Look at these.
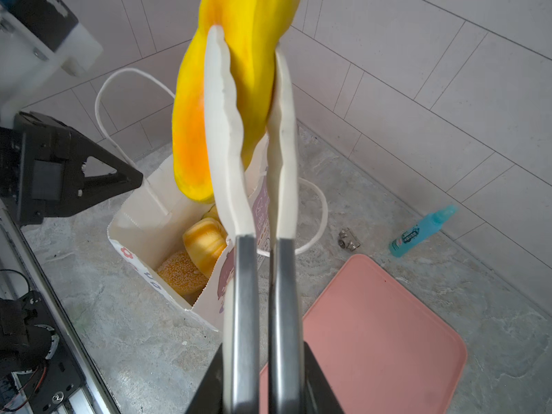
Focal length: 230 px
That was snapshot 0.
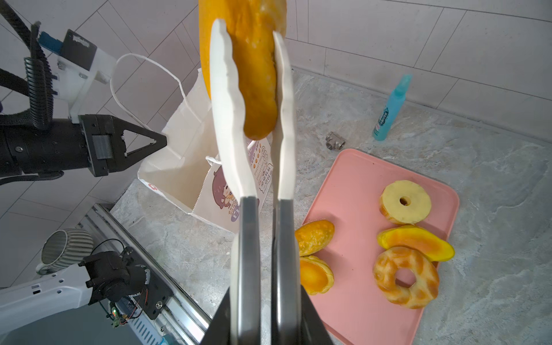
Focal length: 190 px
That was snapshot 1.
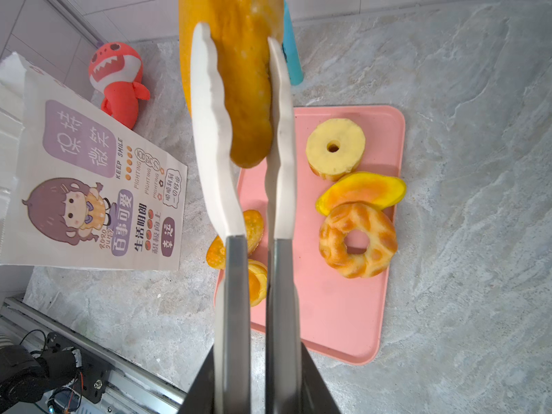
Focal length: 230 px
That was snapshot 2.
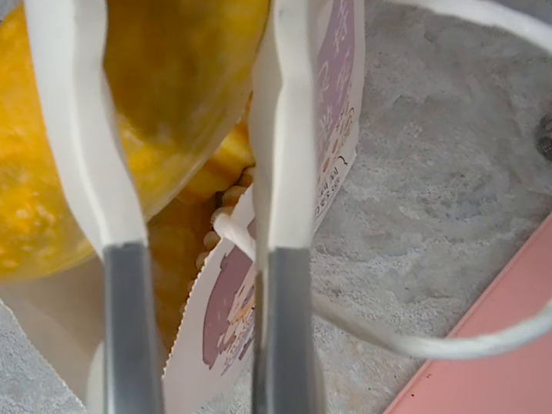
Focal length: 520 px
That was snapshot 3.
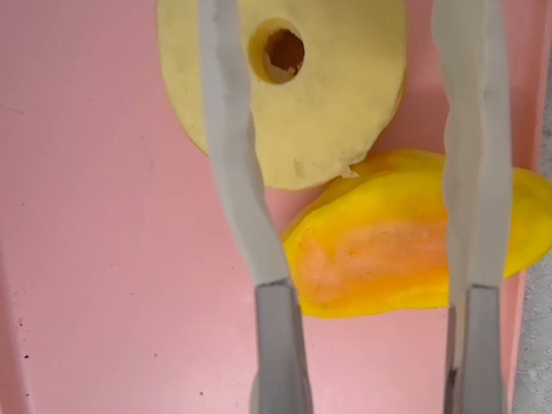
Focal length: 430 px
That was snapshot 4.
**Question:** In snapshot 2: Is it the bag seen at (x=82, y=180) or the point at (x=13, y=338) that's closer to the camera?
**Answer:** bag seen at (x=82, y=180)

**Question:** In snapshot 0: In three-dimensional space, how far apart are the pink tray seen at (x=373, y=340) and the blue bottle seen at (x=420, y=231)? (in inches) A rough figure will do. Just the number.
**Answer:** 9

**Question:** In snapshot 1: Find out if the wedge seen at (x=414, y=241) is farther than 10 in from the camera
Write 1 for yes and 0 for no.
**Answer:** 1

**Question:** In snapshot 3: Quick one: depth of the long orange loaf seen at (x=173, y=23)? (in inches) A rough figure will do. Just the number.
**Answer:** 4

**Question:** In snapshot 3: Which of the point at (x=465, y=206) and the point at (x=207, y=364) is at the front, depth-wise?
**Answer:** point at (x=207, y=364)

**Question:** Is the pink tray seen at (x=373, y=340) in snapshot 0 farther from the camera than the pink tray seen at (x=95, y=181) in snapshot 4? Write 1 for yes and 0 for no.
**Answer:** 1

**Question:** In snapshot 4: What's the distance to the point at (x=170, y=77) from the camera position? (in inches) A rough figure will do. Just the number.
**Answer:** 7

